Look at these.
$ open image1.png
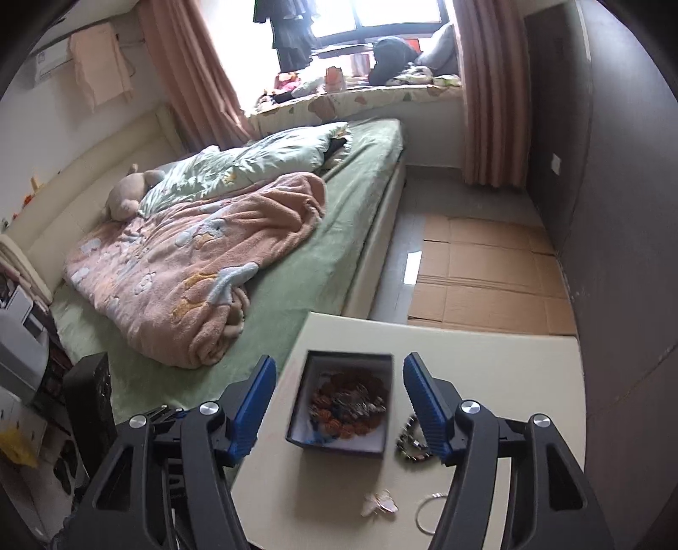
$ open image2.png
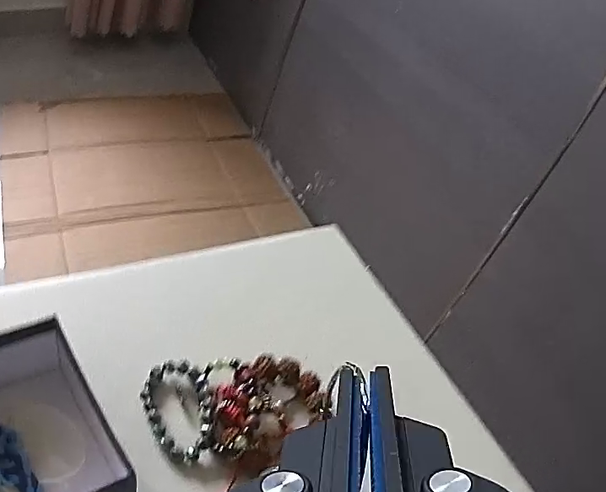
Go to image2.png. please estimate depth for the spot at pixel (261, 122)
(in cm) 138.8cm
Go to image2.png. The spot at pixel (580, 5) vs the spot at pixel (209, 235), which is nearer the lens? The spot at pixel (580, 5)
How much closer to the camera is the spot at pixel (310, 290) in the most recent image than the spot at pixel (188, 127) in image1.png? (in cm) 119.2cm
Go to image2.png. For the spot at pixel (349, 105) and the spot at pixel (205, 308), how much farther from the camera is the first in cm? 64.0cm
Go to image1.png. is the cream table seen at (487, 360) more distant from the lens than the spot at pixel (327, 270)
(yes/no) No
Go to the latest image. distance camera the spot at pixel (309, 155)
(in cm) 120.8cm
